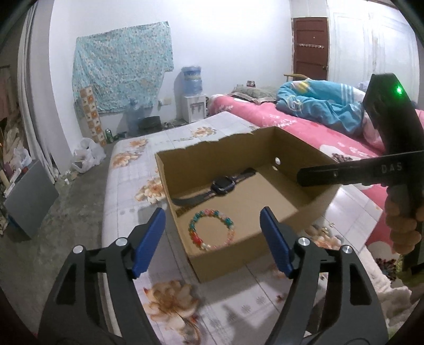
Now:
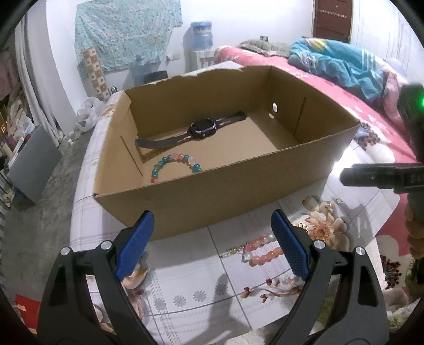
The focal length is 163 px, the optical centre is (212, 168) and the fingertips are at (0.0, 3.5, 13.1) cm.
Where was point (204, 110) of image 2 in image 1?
[222, 168]
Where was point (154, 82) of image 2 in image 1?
[183, 145]
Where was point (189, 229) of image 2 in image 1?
[233, 270]
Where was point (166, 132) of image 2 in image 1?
[191, 189]
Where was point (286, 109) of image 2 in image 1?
[287, 162]
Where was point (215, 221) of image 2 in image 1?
[251, 260]
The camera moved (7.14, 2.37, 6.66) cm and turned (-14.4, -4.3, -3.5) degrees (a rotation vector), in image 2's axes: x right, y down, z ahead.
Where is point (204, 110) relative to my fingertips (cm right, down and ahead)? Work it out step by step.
Match in image 1: (222, 168)
Lens distortion: small
Corrected for the turn = (222, 168) rotated by (14.4, 4.3, 3.5) degrees = (236, 127)
Parallax in x = 236 − 204 = 32 px
Pixels from centre = 236 − 212 = 24 px
Depth = (focal length × move right − pixels from centre × move ahead) ÷ parallax = (163 × 7.14 − 24 × 6.66) ÷ 32 = (1163.82 − 159.84) ÷ 32 = 1003.98 ÷ 32 = 31.4 cm
Right of the camera ≈ -1.7 cm
Down from the camera ≈ -11.7 cm
Offset = (right, down, depth) − fingertips = (-1.7, -11.7, 31.4) − (0.0, 3.5, 13.1) = (-1.7, -15.2, 18.3) cm
Between the fingers? no
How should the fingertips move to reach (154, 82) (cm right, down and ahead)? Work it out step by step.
Match in image 1: (183, 145)
Lens distortion: too large to triangulate
Depth by eye ≈ 24.0 cm
Right of the camera ≈ -10.0 cm
Down from the camera ≈ -14.9 cm
Offset = (right, down, depth) − fingertips = (-10.0, -14.9, 24.0) − (0.0, 3.5, 13.1) = (-10.0, -18.4, 10.9) cm
Between the fingers? no
